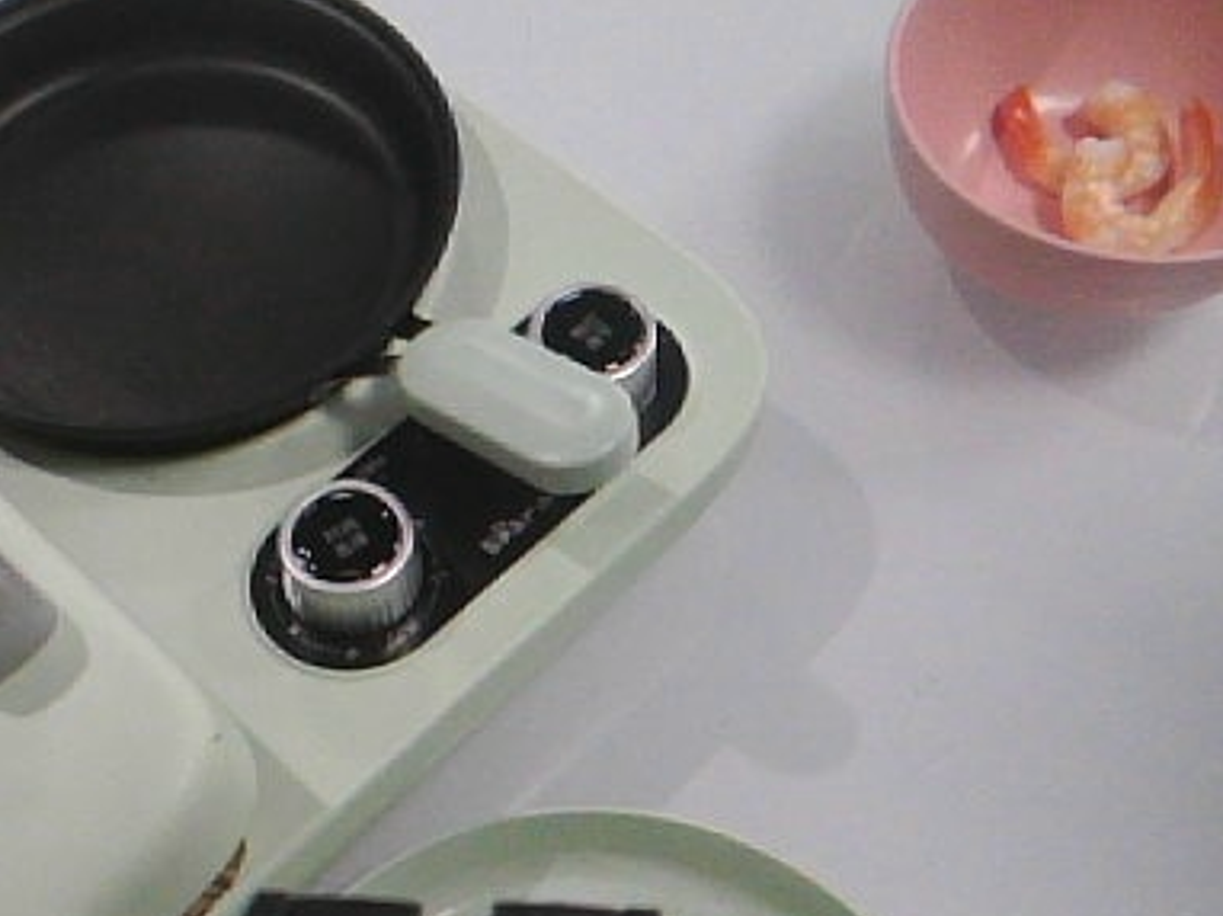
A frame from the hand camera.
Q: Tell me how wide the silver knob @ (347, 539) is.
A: 3.1 centimetres
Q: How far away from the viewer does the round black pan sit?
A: 44.8 centimetres
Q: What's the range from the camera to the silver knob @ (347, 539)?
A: 36.5 centimetres
